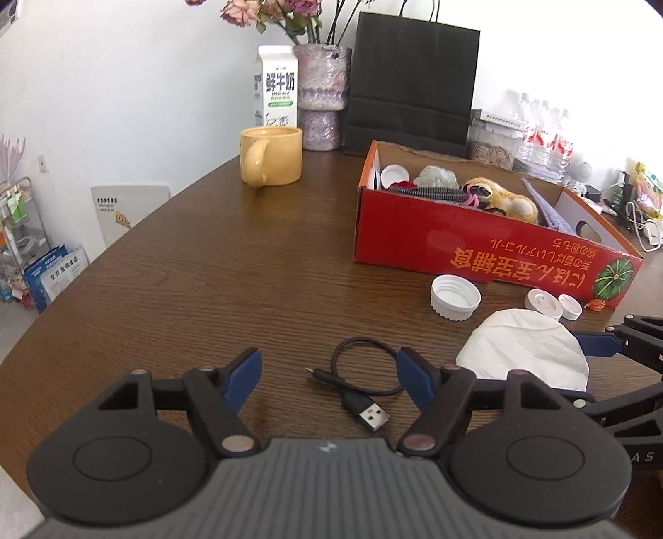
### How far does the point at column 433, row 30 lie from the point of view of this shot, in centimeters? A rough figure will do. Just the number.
45

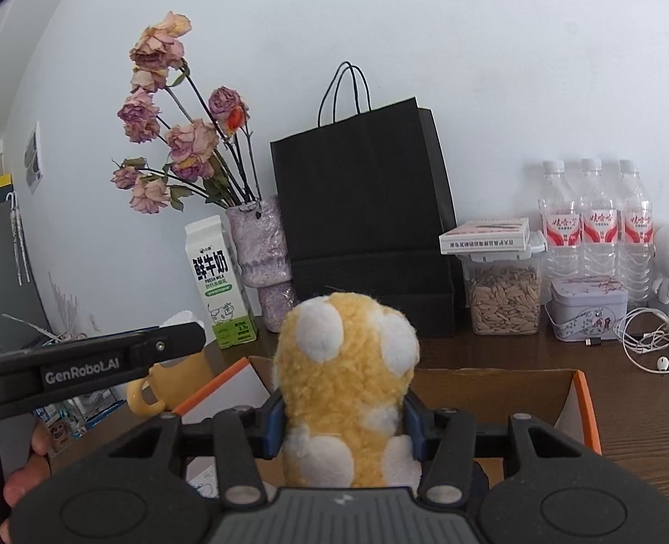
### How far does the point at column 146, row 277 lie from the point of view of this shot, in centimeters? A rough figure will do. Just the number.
98

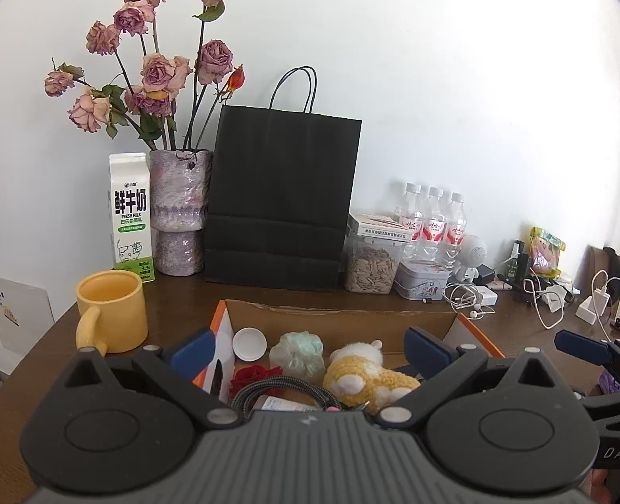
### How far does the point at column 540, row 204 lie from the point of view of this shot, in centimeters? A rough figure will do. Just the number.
70

